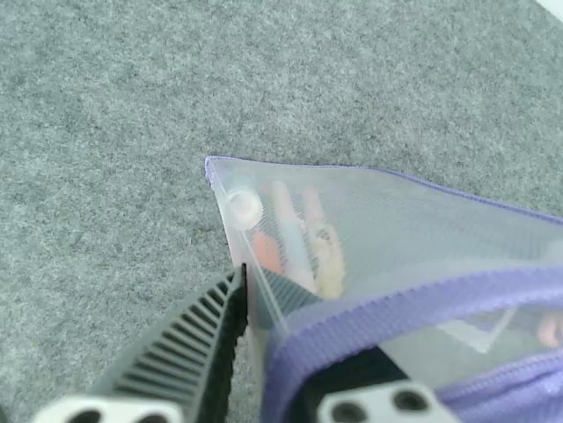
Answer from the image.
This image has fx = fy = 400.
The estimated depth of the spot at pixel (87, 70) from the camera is 10.1 inches.
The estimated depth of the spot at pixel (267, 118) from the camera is 11.2 inches.
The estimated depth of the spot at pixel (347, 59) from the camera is 12.2 inches.
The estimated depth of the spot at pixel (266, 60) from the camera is 11.5 inches.
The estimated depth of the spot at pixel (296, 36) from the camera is 11.8 inches.
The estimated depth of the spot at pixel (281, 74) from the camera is 11.5 inches.
